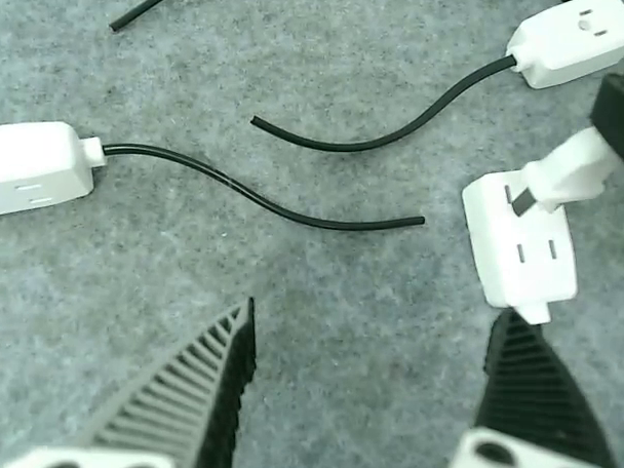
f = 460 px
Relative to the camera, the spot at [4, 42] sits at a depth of 20.1 centimetres.
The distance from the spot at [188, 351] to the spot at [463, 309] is 11.7 centimetres.
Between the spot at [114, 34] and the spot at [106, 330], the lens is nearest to the spot at [106, 330].
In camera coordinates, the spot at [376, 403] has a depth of 16.6 centimetres.
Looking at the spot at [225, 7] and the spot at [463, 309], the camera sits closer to the spot at [463, 309].
